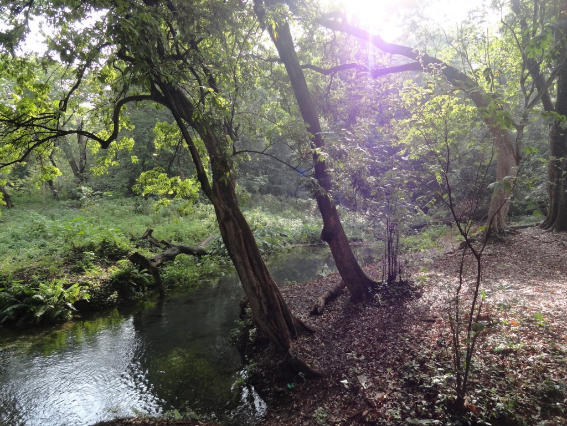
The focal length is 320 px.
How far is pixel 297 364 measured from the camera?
15.3ft

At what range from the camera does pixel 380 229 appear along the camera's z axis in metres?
7.06

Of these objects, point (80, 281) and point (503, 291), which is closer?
point (503, 291)

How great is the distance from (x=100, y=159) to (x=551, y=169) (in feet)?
38.6

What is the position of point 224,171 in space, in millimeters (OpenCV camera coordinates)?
(-916, -650, 4926)

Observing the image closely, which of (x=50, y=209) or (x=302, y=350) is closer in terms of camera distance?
(x=302, y=350)

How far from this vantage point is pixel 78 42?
3.88m

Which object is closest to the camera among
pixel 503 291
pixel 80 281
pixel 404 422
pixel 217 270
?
pixel 404 422

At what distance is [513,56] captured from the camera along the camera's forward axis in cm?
1060

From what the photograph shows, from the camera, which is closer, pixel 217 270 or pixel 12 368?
pixel 12 368

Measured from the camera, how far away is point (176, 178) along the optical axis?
7.27 metres

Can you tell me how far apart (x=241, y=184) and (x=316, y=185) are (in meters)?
23.3

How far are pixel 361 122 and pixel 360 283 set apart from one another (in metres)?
3.61

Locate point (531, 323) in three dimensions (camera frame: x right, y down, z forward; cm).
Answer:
(324, 144, 415)

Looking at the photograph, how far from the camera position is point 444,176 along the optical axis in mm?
3486

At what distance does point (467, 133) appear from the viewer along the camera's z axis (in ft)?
12.9

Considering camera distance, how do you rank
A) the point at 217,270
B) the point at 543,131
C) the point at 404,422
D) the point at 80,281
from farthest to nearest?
the point at 543,131
the point at 217,270
the point at 80,281
the point at 404,422

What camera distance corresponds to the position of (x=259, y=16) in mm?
6273

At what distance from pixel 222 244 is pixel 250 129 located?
30.1 feet

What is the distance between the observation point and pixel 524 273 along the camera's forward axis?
707 cm

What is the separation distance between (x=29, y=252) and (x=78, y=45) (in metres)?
9.16

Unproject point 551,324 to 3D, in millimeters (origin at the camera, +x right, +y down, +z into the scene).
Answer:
(3396, 1412, 4012)

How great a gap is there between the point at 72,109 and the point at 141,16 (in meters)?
4.77
